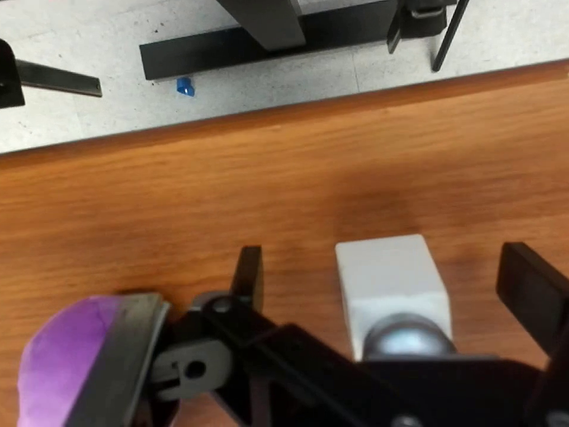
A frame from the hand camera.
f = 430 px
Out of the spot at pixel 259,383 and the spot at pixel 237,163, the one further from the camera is the spot at pixel 237,163.
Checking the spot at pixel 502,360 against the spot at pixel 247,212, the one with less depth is the spot at pixel 502,360.
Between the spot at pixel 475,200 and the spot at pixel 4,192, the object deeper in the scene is the spot at pixel 4,192.
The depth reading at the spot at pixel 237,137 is 18 centimetres.
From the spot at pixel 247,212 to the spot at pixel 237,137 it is 3 centimetres.
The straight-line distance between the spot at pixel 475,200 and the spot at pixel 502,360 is 9 centimetres.
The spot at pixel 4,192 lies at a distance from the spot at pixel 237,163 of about 11 centimetres.
